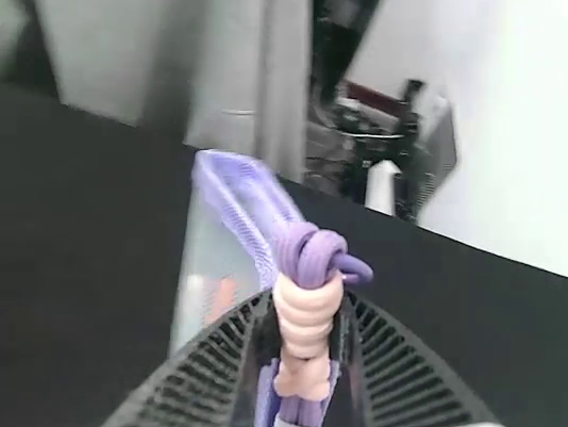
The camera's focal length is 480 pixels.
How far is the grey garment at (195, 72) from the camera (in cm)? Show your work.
True span ≈ 35.2 cm
Opposite edges: (55, 72), (307, 72)
Span in pixels = 307 − 55 = 252 px
Distance = focal length × true span ÷ span in pixels = 480 × 35.2 ÷ 252 = 67.0 cm
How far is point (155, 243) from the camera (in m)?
0.436
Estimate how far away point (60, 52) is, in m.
0.632
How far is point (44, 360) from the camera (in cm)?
35.3
